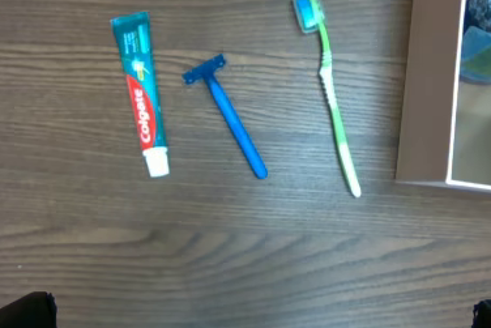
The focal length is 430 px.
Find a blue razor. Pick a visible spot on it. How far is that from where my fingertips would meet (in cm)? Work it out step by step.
Where the fingertips would meet: at (261, 314), depth ~ 9.5 cm
Blue razor: at (205, 71), depth ~ 36.8 cm
Forward = object depth - fingertip depth = 36.8 - 9.5 = 27.3 cm
Right of the fingertips ~ -5.1 cm
Down from the fingertips ~ -11.4 cm
Distance = sqrt(forward**2 + right**2 + down**2) = sqrt(27.3**2 + (-5.1)**2 + (-11.4)**2) = 30.0 cm
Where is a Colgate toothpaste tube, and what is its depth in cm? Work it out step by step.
Location: (129, 25)
Opposite edges: (129, 16), (161, 175)
Apparent size = sqrt((161 - 129)**2 + (175 - 16)**2) = 162 px
Actual size ~ 14.4 cm
Distance = focal length * actual size / apparent size = 430 * 14.4 / 162 = 38.2 cm
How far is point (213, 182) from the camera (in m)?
0.375
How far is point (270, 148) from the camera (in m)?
0.378
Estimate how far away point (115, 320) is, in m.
0.367
